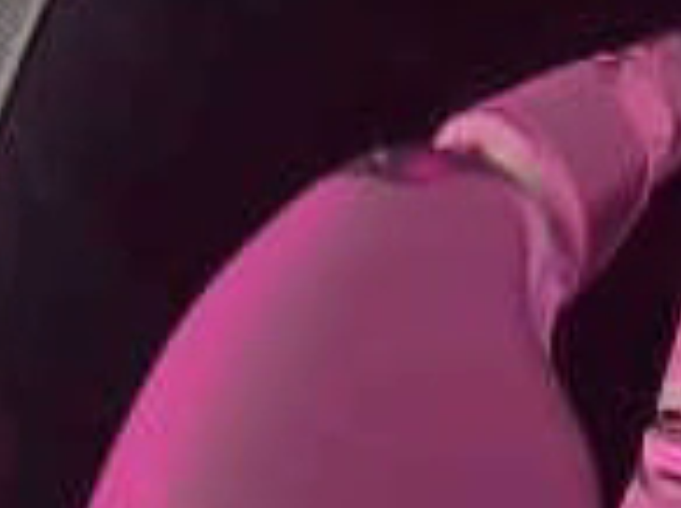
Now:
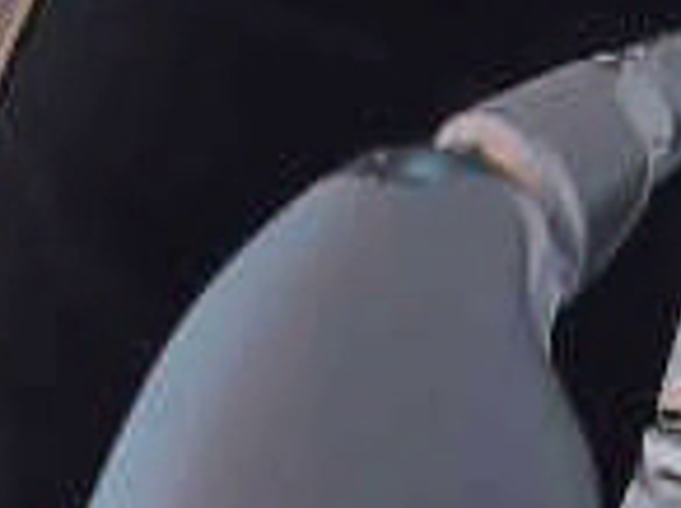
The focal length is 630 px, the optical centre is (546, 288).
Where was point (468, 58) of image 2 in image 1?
[478, 58]
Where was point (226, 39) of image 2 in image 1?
[235, 41]
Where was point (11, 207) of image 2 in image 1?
[21, 209]
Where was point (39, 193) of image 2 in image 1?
[49, 195]
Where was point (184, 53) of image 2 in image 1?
[193, 55]
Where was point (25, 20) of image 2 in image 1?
[34, 23]
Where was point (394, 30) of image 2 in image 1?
[403, 30]
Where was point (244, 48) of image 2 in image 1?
[254, 50]
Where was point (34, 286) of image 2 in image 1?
[44, 288]
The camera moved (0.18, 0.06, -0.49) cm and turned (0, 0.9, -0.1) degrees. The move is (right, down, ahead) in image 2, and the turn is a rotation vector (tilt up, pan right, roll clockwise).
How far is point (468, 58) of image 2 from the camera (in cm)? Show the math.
Same point in image 1: (478, 58)
Lens distortion: too large to triangulate
Estimated depth ≈ 96.2 cm
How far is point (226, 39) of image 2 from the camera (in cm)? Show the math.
Same point in image 1: (235, 41)
Lens distortion: too large to triangulate
Estimated depth ≈ 108.9 cm
